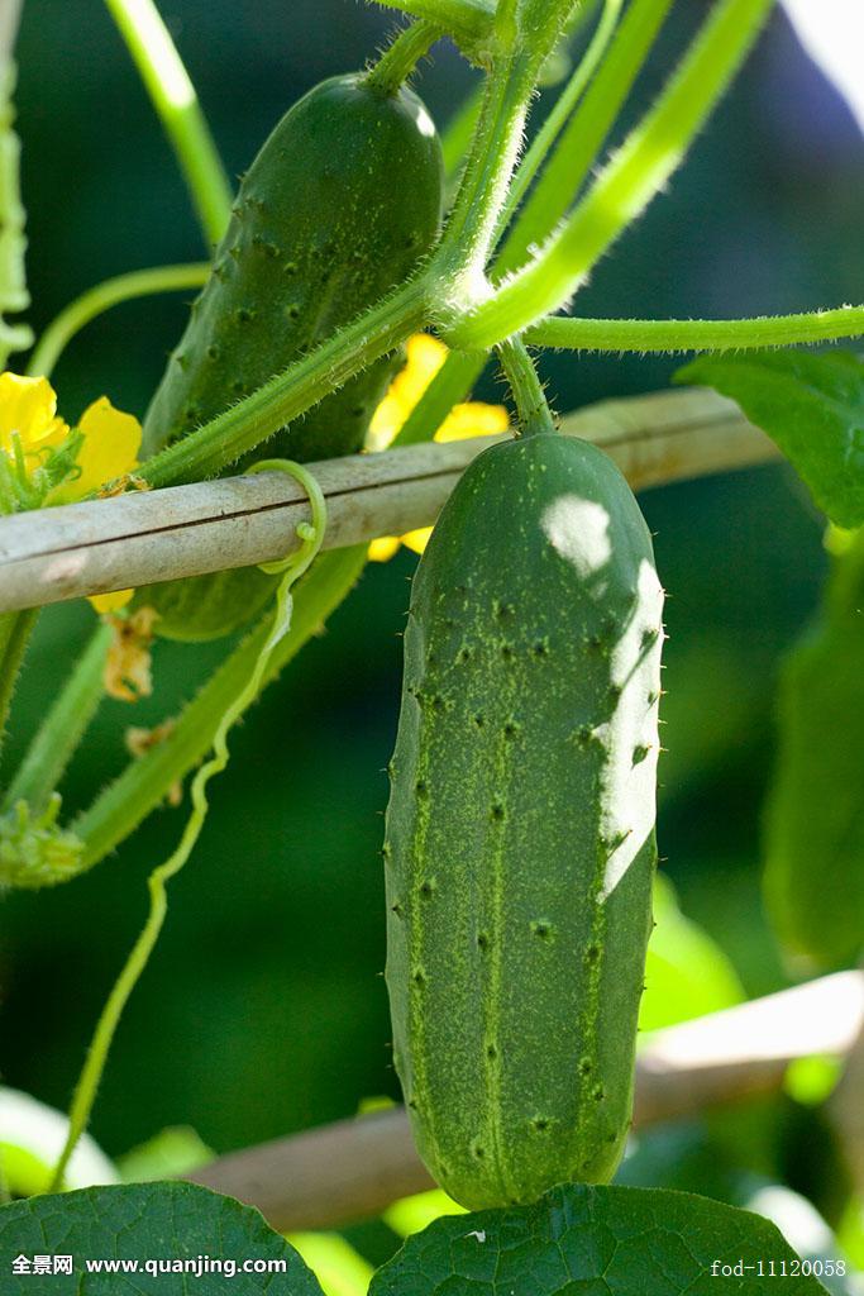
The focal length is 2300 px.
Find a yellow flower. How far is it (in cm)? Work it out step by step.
Position in the image: (400, 414)
Endpoints: (385, 561), (442, 343)
Size in the image = √((442 - 385)² + (561 - 343)²) = 225 px
True size ≈ 4.4 cm
Distance from the camera = focal length · true size / size in the image = 2300 · 4.4 / 225 = 45.0 cm
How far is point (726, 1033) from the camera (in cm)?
52.5
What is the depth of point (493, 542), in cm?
35.1
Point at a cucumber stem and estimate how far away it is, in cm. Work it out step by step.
Position in the image: (295, 387)
Endpoints: (153, 486), (438, 286)
Size in the image = √((438 - 153)² + (486 - 286)²) = 348 px
True size ≈ 5.4 cm
Distance from the camera = focal length · true size / size in the image = 2300 · 5.4 / 348 = 35.7 cm
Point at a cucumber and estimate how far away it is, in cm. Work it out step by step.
Position in the image: (525, 822)
Endpoints: (499, 1205), (545, 433)
Size in the image = √((545 - 499)² + (1205 - 433)²) = 773 px
True size ≈ 11.8 cm
Distance from the camera = focal length · true size / size in the image = 2300 · 11.8 / 773 = 35.1 cm
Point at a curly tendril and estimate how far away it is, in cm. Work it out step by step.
Position in the image: (200, 811)
Endpoints: (49, 1190), (314, 480)
Size in the image = √((314 - 49)² + (1190 - 480)²) = 758 px
True size ≈ 12.5 cm
Distance from the camera = focal length · true size / size in the image = 2300 · 12.5 / 758 = 37.9 cm
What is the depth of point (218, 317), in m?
0.392
